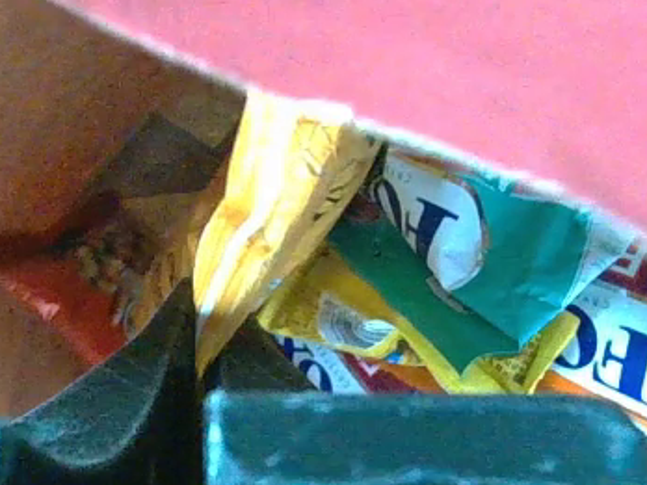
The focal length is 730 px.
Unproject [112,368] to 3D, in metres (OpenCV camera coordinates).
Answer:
(-0.028, 0.017, 0.095)

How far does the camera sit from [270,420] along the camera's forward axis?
0.115ft

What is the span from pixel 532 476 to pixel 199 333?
83 millimetres

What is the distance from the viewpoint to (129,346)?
4.15 inches

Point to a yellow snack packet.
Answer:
[272, 210]

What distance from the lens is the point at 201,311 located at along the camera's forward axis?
11.9 cm

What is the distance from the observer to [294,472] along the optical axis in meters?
0.03

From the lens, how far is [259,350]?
10.5 centimetres

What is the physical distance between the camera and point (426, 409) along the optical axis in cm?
3.6

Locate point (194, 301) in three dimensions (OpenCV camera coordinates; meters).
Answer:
(-0.023, 0.010, 0.127)

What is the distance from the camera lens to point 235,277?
0.350 ft

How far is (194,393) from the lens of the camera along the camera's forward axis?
94 millimetres
